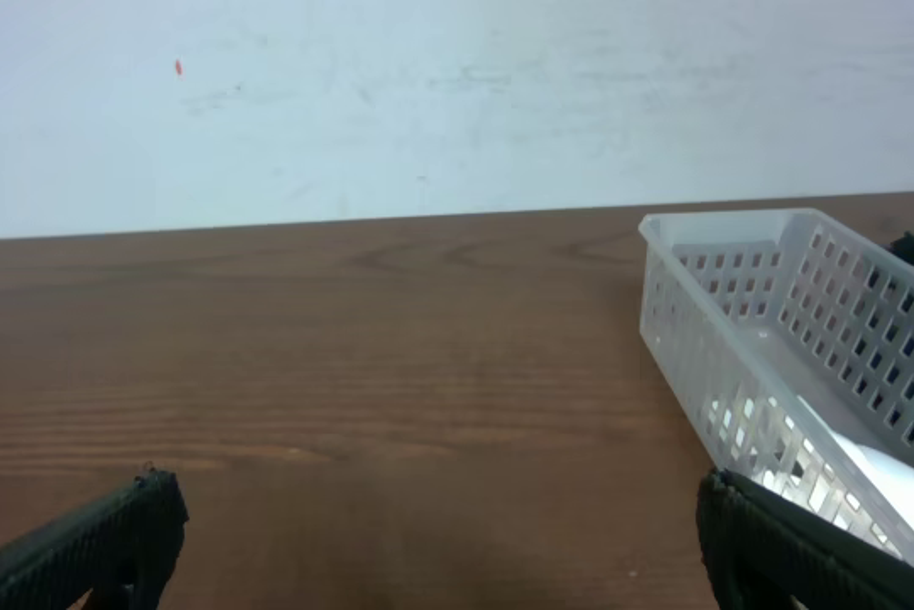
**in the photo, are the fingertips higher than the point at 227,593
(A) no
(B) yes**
B

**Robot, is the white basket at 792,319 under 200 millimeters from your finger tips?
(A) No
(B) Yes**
A

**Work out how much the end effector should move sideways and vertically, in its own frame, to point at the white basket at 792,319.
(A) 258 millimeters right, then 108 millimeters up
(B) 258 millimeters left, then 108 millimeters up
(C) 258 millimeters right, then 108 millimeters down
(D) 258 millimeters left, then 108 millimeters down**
C

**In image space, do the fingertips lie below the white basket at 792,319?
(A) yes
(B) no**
A

